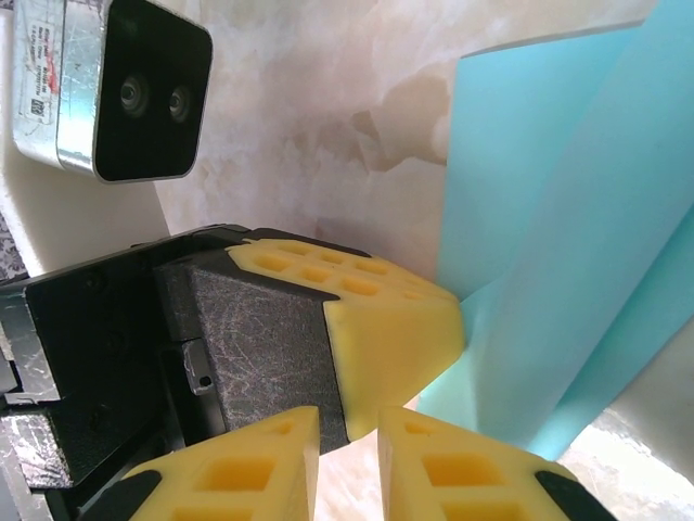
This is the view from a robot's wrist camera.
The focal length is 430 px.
How far is the surface at (445,153) from me, looking through this camera? Answer in a sentence.
I'd estimate 12.2 centimeters.
In this image, which is closer: the surface at (143,277) or the surface at (650,197)? Answer in a sentence.
That's the surface at (650,197).
Estimate how far the surface at (445,153) lies from the surface at (625,378) in the physical scene. Tell me briefly.
Approximately 7.2 centimeters.
